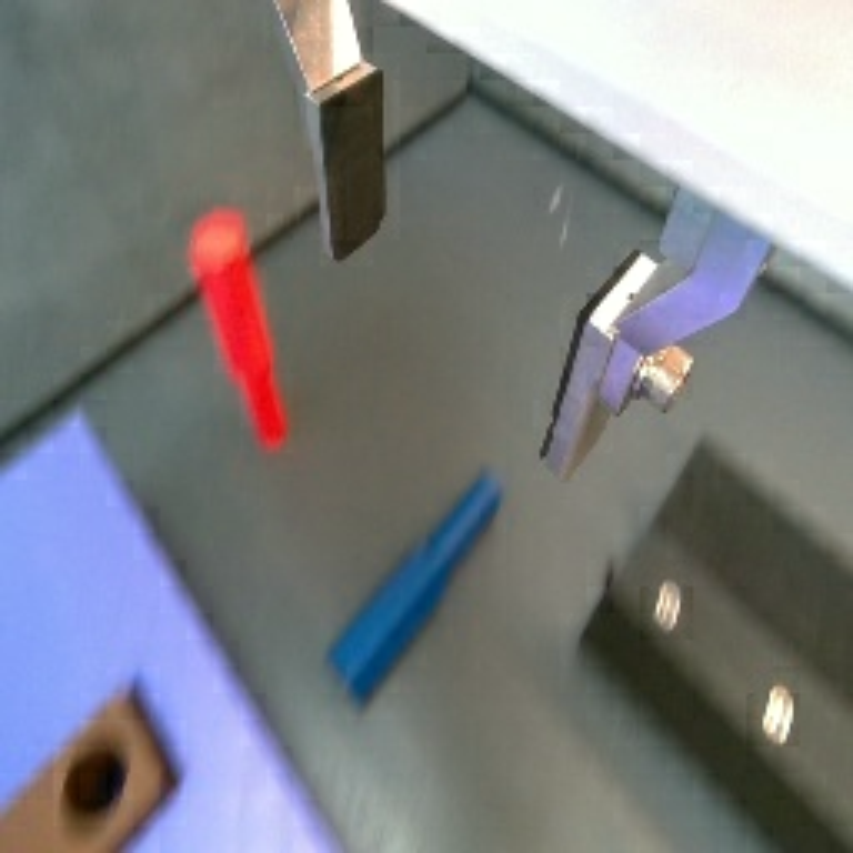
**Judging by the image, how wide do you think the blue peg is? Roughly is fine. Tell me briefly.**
The real-world width of the blue peg is close to 2 cm.

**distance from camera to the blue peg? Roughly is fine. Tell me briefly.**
The depth of the blue peg is 23 cm.

